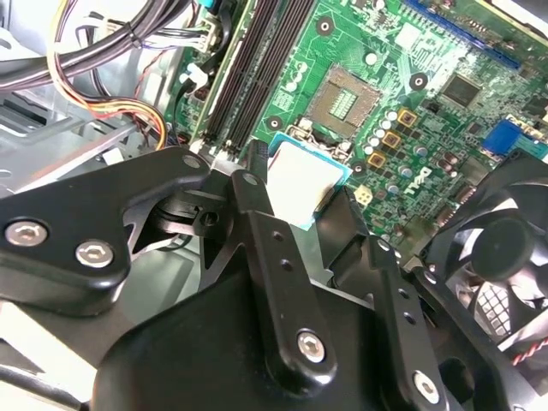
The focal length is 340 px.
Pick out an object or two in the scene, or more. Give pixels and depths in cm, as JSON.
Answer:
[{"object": "cpu", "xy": [301, 178], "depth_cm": 15.4}, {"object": "open socket", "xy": [343, 104], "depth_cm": 24.6}, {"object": "black fan", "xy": [505, 257], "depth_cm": 17.1}, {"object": "green motherboard", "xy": [446, 163], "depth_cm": 25.8}]

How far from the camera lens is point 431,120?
24.5 cm

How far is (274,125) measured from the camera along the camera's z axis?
0.852 feet

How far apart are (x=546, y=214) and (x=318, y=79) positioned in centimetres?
15.8

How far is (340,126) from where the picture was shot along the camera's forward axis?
252 mm

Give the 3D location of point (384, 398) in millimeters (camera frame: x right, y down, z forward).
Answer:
(23, 40, 69)

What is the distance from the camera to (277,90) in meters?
0.25

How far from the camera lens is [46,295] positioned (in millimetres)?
62

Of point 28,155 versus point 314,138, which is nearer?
point 28,155

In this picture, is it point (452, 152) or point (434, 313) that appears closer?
point (434, 313)

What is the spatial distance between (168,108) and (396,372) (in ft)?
0.80

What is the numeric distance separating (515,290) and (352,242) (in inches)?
3.99

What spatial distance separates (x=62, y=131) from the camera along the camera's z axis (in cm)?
21.3

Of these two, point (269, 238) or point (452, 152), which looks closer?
point (269, 238)

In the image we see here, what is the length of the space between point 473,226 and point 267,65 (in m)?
0.17

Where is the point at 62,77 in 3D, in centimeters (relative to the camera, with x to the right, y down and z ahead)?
(-11.4, -6.8, 18.2)

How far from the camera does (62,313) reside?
0.210 ft

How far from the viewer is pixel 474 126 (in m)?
0.24
